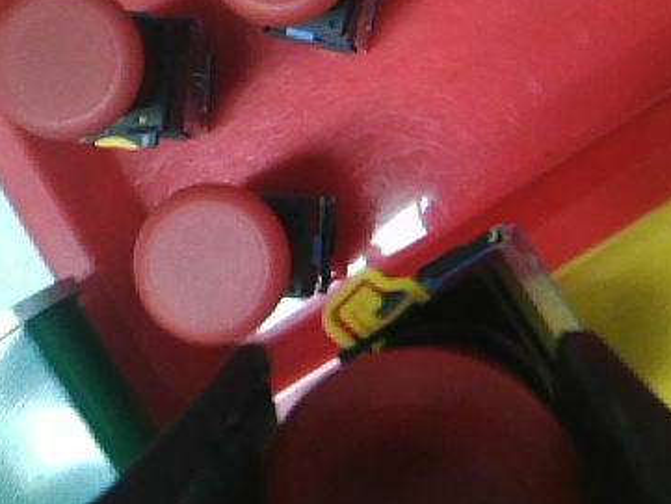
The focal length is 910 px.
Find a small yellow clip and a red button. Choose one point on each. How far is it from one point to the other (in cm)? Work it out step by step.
Small yellow clip: pixel (372, 296), depth ≈ 13.0 cm
Red button: pixel (67, 49), depth ≈ 22.3 cm
Gap in the image plane ≈ 9.2 cm
Depth gap = 22.3 - 13.0 = 9.3 cm
Total distance = √(gap in the image plane² + depth gap²) = √(9.2² + 9.3²) = 13.1 cm
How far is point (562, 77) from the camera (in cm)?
28.7
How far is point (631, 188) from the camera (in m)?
0.26
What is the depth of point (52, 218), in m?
0.27
